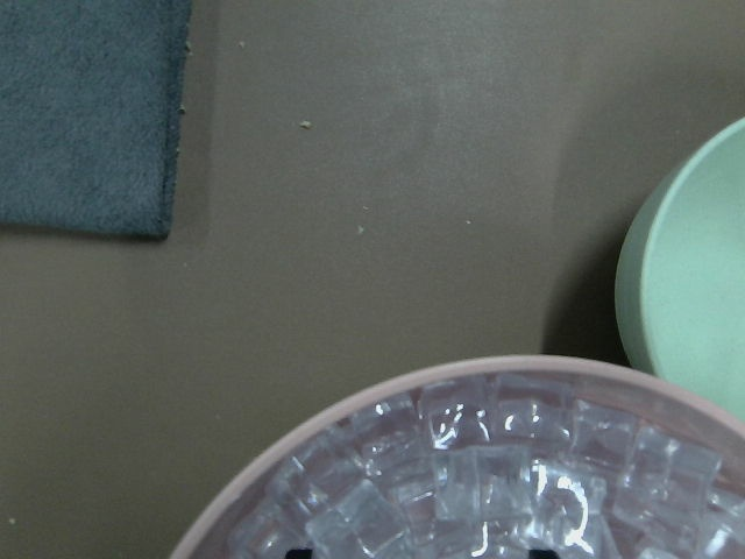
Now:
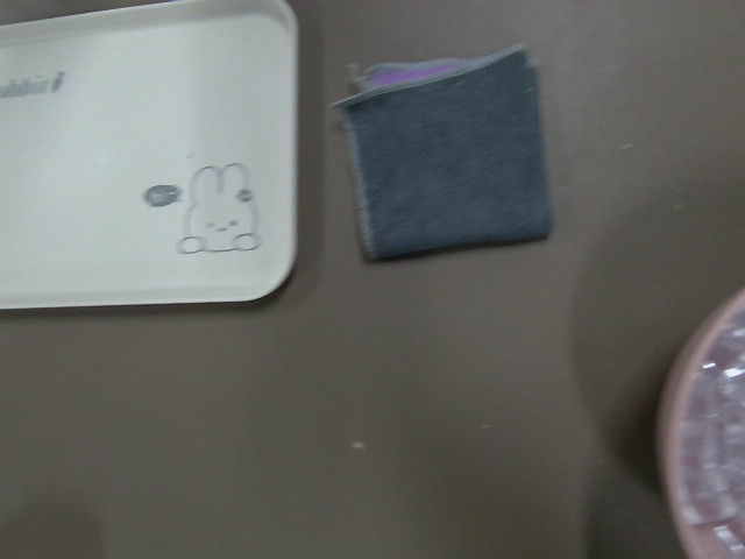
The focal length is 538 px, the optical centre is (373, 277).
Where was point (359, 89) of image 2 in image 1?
out of view
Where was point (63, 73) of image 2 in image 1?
out of view
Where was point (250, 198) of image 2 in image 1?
out of view
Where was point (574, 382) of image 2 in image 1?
[156, 469]
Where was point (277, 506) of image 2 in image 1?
out of view
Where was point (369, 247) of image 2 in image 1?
out of view
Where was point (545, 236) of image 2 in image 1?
[158, 238]
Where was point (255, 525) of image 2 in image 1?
out of view
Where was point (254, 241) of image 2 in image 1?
out of view
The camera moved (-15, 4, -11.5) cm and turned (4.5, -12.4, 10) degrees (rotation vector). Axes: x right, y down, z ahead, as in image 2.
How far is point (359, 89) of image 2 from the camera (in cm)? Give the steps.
Same point in image 1: out of view, so can't triangulate
Depth ≈ 37.5 cm
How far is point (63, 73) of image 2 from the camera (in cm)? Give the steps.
Same point in image 1: out of view, so can't triangulate
Depth ≈ 41.6 cm
